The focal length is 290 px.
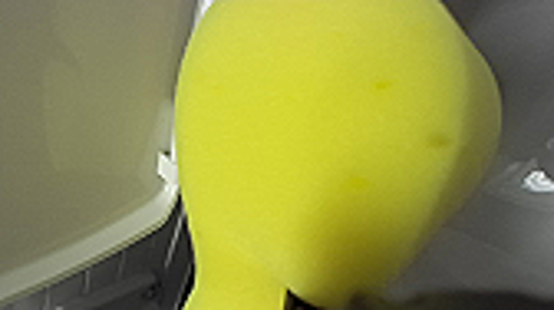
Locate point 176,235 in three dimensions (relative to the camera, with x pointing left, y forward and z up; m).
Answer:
(0.279, 0.867, -0.236)

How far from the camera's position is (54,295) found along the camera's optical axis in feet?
2.069

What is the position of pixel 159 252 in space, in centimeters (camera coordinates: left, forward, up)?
(32.2, 84.9, -28.0)

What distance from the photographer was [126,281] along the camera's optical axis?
2.573 feet

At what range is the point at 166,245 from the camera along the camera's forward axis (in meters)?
0.857

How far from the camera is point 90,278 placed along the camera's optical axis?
691 mm

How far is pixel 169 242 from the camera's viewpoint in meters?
0.861

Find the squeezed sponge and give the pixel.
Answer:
(331, 150)

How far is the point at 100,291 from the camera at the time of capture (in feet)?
2.386

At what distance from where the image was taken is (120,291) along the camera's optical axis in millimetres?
754

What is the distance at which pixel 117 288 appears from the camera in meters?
0.755
